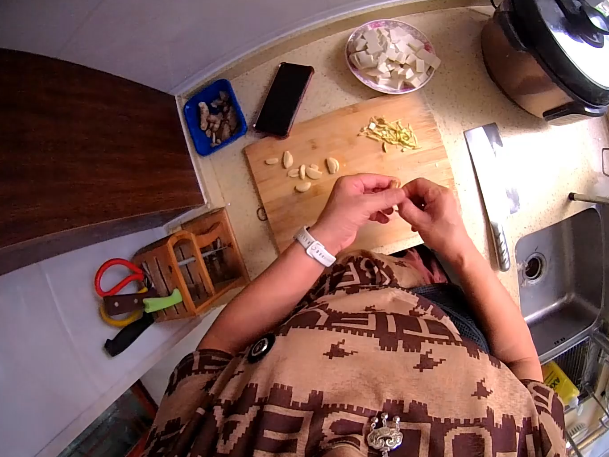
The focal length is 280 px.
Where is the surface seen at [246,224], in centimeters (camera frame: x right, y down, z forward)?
(-12.8, -1.0, 60.1)

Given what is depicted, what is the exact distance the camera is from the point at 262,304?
33.9cm

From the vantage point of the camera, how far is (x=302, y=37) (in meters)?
0.474

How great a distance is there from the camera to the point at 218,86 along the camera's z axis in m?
0.536

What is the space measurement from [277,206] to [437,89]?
0.414 meters

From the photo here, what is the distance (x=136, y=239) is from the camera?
20.20 inches

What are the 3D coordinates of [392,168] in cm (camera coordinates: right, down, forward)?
(16.6, -11.6, 49.6)

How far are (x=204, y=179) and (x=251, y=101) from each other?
197mm

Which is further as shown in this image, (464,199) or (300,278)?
(464,199)

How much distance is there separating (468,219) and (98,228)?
675 mm

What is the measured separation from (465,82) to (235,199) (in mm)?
564

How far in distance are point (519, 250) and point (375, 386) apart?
83.8 centimetres

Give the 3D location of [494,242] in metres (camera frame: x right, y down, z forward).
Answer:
(0.389, 0.024, 0.469)

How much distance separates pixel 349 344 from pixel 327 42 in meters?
0.582

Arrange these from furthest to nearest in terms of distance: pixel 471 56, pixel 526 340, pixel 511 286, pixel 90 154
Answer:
pixel 511 286 > pixel 471 56 > pixel 90 154 > pixel 526 340

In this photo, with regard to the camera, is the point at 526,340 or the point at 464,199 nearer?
the point at 526,340

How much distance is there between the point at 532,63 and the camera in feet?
0.993

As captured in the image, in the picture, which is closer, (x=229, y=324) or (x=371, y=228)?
(x=229, y=324)

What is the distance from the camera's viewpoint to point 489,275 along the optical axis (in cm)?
29.6

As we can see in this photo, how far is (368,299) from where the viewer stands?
0.323 meters

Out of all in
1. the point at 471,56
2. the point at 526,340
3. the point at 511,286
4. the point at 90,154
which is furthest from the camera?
the point at 511,286

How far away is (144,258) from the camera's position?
16.51 inches

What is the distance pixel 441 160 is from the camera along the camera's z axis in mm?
471
